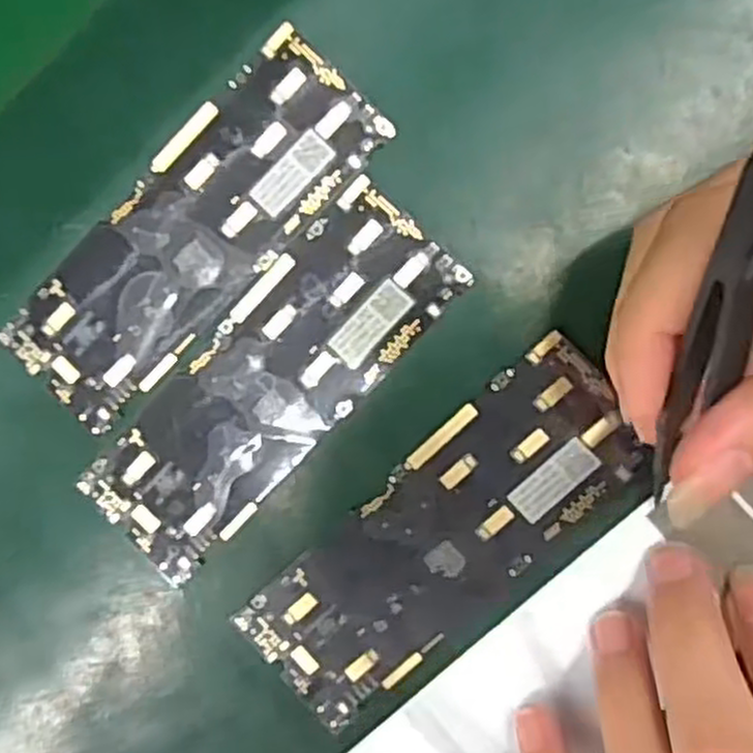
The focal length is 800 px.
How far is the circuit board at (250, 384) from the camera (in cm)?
23.3
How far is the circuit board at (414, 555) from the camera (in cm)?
22.8
